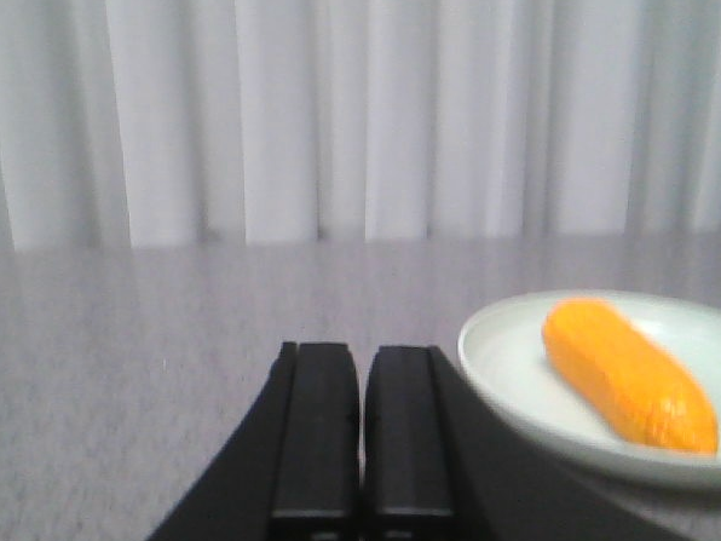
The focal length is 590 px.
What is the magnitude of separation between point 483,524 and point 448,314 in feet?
1.401

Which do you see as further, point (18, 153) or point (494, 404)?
point (18, 153)

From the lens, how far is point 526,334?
41.9cm

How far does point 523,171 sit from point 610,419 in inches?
17.18

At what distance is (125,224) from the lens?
0.734 metres

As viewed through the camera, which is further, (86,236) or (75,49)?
(86,236)

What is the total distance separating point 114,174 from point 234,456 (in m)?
0.708

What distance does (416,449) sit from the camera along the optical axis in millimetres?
87

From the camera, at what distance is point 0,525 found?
10.29 inches

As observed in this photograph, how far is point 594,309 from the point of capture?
37.6 centimetres

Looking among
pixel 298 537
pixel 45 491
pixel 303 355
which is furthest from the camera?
pixel 45 491

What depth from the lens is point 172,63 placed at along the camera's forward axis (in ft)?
2.167

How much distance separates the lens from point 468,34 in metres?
0.655

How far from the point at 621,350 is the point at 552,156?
0.428 m

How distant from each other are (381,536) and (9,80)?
73.4cm

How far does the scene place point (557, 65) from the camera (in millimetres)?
677

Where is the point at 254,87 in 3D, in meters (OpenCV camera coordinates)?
(-0.119, -0.205, 0.662)

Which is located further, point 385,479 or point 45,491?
point 45,491

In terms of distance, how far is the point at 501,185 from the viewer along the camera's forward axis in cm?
70.4

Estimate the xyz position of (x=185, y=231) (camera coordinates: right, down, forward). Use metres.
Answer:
(-0.213, -0.047, 0.726)

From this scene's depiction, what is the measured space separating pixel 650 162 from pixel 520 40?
0.721 feet

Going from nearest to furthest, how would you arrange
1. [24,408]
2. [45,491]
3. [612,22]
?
1. [45,491]
2. [24,408]
3. [612,22]

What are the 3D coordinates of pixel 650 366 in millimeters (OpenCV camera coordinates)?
(156, 51, 322)
